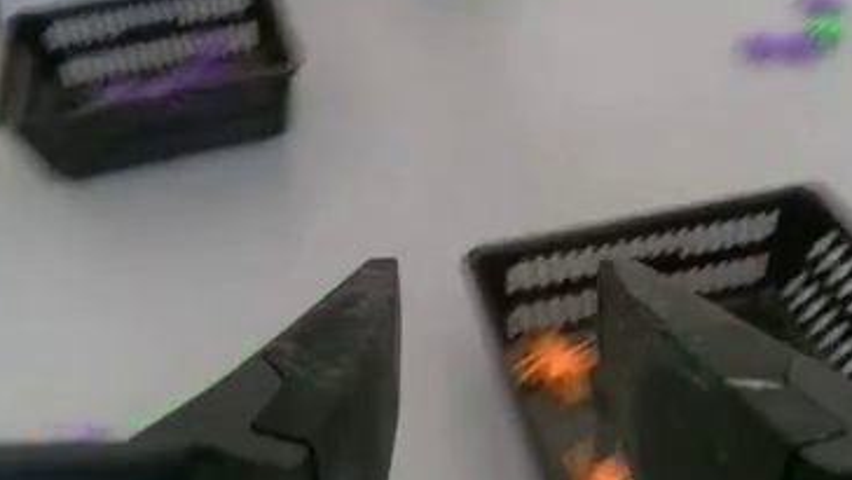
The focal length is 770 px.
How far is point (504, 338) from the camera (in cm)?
30.2
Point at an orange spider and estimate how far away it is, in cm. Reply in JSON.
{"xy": [555, 364], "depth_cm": 31.1}
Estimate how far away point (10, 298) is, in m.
0.35
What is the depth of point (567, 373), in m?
0.31
